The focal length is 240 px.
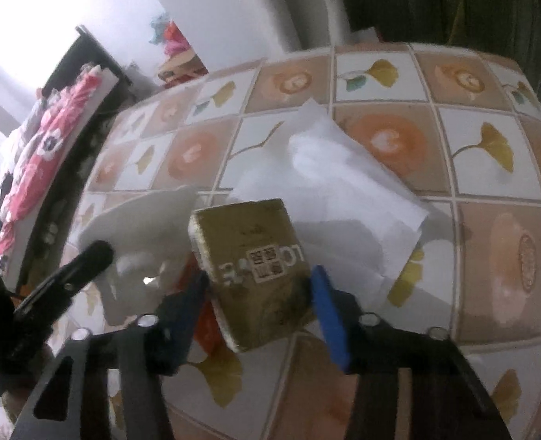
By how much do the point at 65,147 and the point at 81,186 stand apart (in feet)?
1.334

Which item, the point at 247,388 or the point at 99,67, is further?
the point at 99,67

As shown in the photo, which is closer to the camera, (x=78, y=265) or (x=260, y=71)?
(x=78, y=265)

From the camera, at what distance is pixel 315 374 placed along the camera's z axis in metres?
0.104

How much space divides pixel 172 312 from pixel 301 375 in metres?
0.077

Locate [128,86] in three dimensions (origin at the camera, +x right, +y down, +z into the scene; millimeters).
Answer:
(-1275, -1203, 1659)

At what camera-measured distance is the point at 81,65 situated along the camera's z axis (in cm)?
131.3

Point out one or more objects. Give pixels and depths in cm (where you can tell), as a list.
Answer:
- gold cigarette box (251,267): 10.7 cm
- white tissue (337,176): 14.9 cm
- floral tile-print cloth (471,153)

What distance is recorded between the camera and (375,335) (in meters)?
0.065

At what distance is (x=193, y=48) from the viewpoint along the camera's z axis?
701 millimetres

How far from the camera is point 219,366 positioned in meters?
0.123

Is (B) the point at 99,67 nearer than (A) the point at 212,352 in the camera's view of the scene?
No

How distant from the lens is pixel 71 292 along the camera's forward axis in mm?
102

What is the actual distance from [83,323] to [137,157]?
8.17 inches

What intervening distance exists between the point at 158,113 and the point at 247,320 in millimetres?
320

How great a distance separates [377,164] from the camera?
142 mm

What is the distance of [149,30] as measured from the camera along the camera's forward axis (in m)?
1.043

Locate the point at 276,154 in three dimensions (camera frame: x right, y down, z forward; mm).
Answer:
(5, -49, 176)
